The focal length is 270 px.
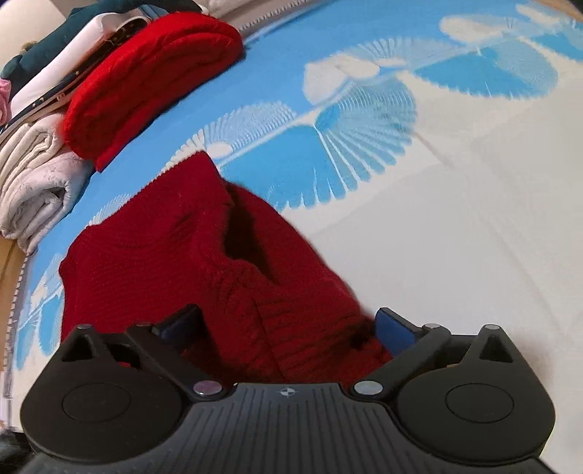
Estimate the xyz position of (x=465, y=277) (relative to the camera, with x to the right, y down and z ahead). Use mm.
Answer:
(113, 21, 147)

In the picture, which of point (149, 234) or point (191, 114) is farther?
point (191, 114)

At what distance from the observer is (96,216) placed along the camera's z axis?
19.57 inches

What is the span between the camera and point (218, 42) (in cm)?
53.1

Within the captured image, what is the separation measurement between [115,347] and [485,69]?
429 mm

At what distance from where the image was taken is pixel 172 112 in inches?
23.80

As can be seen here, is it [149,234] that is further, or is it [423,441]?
[149,234]

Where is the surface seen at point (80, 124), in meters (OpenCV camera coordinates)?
(-0.569, -0.329, 0.529)

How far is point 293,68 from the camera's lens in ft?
1.364

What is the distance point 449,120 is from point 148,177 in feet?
1.566

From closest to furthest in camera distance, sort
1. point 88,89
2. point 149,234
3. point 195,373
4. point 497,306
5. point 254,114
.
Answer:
point 195,373
point 497,306
point 149,234
point 254,114
point 88,89

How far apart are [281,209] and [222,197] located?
9.0 centimetres

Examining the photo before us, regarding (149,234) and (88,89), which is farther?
(88,89)

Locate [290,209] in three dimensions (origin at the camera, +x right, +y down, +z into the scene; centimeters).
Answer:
(0.2, -3.2, 24.2)

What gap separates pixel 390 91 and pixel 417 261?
0.220m

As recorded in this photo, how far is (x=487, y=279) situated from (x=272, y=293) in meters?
0.135

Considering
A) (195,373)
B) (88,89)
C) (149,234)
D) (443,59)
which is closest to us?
(195,373)

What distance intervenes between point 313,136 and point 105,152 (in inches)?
27.14

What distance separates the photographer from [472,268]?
0.147 metres

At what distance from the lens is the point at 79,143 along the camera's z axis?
0.577m

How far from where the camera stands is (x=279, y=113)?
34.5cm

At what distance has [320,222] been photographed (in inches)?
8.65

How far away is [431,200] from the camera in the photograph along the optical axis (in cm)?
18.4
